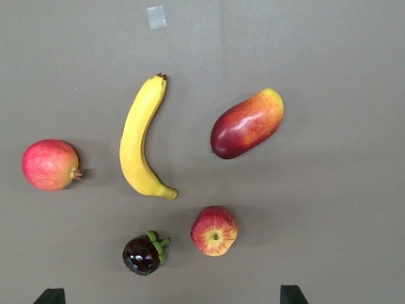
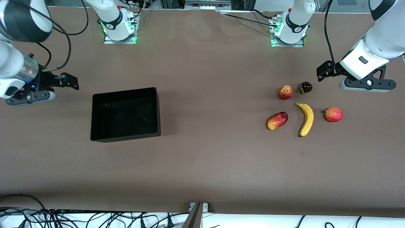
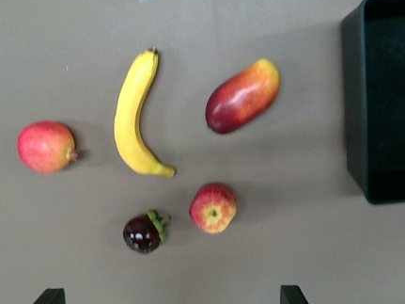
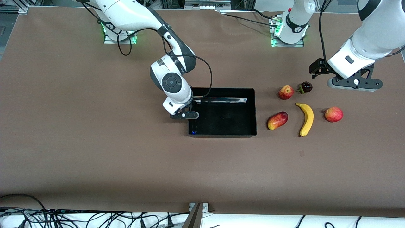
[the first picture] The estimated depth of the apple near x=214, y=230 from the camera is 0.532 metres.
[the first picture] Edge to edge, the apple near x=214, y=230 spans 0.063 metres.
